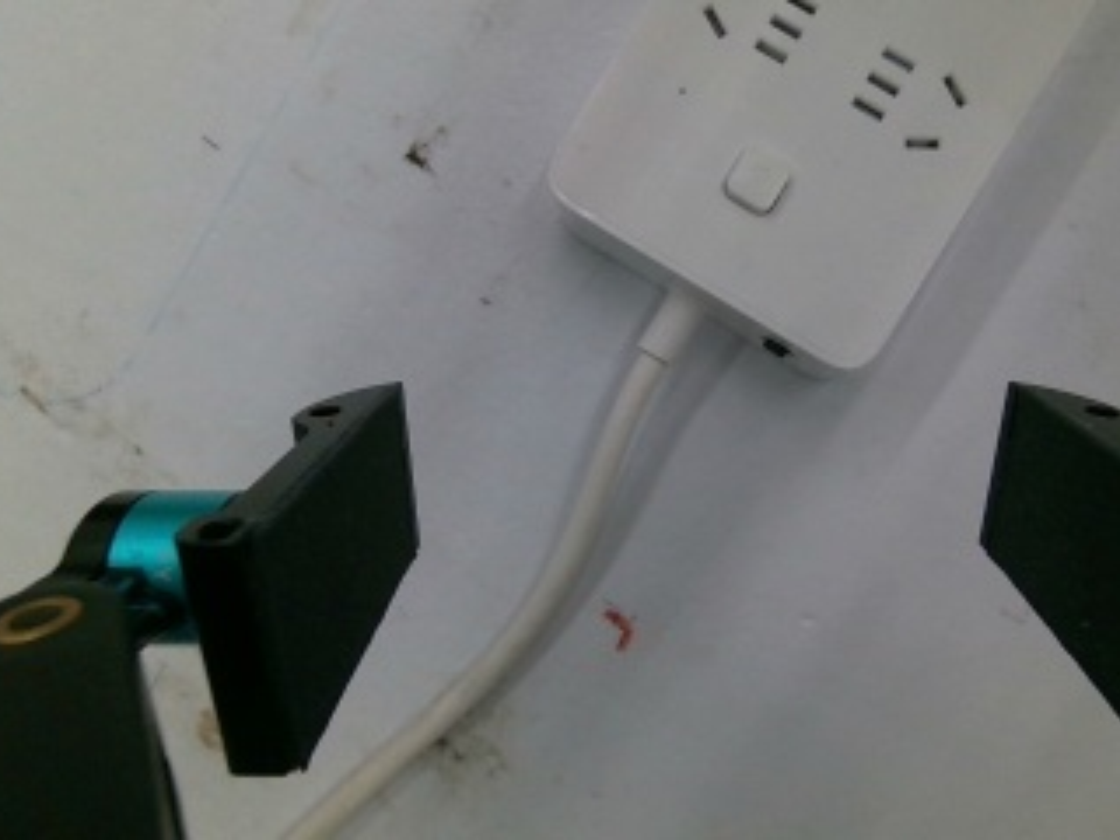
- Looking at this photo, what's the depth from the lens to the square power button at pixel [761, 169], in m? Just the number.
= 0.167
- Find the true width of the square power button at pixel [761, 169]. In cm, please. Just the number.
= 1.2
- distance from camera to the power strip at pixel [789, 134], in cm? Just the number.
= 16.9
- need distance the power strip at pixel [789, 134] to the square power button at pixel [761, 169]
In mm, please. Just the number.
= 11
